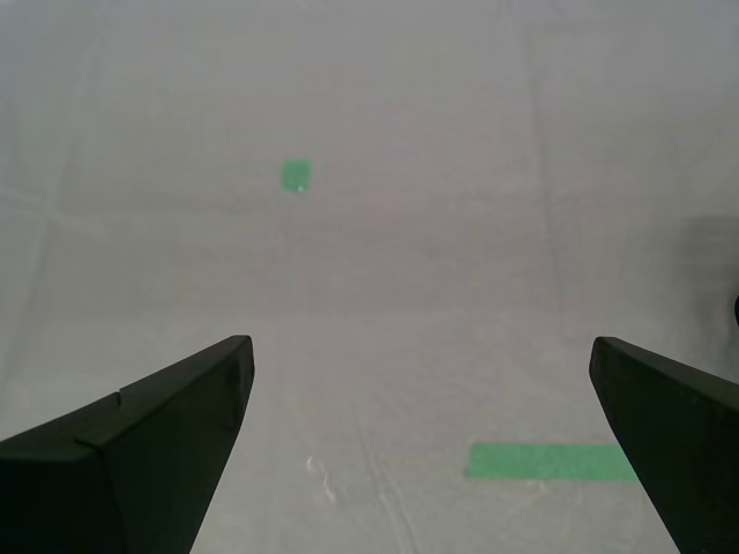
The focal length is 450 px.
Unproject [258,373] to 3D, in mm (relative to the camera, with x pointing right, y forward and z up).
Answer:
(-72, 271, -56)

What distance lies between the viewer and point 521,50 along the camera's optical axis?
1.149 feet

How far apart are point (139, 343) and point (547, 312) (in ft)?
0.833

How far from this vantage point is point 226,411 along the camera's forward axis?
0.298 feet

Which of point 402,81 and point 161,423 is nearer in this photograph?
point 161,423

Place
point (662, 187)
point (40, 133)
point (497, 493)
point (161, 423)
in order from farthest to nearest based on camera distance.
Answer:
point (40, 133), point (662, 187), point (497, 493), point (161, 423)

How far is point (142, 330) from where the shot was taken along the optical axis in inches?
11.13

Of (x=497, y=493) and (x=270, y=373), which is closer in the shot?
(x=497, y=493)

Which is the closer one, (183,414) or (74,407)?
(183,414)

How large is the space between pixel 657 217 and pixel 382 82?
0.217 meters

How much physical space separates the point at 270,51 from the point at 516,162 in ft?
0.696

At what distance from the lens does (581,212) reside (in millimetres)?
301

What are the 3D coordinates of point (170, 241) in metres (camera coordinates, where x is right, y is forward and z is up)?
(-0.139, 0.303, 0.026)

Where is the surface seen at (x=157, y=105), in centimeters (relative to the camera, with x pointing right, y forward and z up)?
(-16.9, 34.4, 13.4)

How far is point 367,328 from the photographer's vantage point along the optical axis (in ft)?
0.915

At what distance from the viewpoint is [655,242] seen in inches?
11.52

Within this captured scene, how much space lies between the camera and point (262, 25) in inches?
14.52

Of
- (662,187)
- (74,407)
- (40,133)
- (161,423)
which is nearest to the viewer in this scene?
(161,423)

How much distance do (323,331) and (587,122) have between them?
239 mm

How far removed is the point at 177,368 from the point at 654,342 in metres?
0.278

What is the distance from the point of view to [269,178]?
31.8 centimetres

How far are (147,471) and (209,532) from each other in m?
0.213

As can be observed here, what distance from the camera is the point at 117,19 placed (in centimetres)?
37.9
